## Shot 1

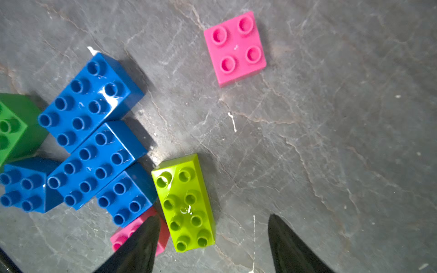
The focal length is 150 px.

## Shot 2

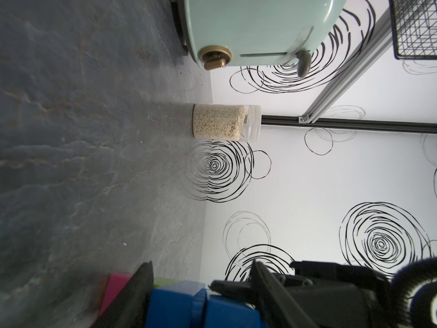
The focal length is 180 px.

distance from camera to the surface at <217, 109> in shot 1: 12 cm.
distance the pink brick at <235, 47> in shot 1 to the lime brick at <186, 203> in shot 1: 10 cm.
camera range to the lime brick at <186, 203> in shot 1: 11 cm.
